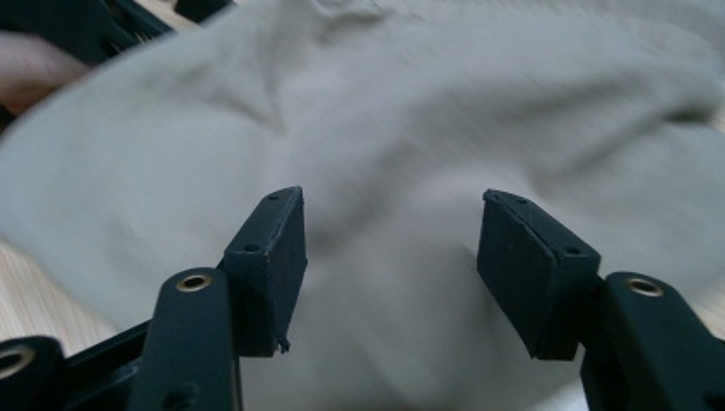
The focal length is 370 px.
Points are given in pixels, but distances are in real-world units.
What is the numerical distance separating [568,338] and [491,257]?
0.110 feet

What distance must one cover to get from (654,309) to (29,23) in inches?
8.72

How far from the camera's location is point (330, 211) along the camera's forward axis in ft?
0.55

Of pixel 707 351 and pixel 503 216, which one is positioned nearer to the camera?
pixel 707 351

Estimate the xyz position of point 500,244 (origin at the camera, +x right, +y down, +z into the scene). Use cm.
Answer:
(3.7, 1.0, 9.8)

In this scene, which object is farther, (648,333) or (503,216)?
(503,216)

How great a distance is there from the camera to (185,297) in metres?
0.07

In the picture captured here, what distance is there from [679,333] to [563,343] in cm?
2.4

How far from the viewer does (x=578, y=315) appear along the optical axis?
0.08 metres

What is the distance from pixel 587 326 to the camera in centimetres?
7.3

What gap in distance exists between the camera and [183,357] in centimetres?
5.2

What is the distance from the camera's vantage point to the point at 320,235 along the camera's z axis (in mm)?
164

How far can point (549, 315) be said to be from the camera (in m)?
0.08

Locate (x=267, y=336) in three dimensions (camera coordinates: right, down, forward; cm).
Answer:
(-2.0, 2.7, 7.7)

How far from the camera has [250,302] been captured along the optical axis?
0.07m

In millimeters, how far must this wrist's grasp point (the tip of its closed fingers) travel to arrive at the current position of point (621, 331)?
64

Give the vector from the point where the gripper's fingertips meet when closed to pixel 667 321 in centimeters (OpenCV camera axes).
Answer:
(4.0, 1.2, -5.3)

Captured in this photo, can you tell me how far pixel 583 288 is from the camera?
7.4cm

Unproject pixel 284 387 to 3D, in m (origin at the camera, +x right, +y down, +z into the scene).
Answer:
(-0.026, 0.061, 0.125)

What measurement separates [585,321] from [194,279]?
3.04 inches

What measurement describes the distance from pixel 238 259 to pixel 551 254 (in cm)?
6.3

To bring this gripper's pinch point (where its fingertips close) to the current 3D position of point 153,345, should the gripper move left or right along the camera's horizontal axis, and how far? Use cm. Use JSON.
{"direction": "left", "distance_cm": 3.9}
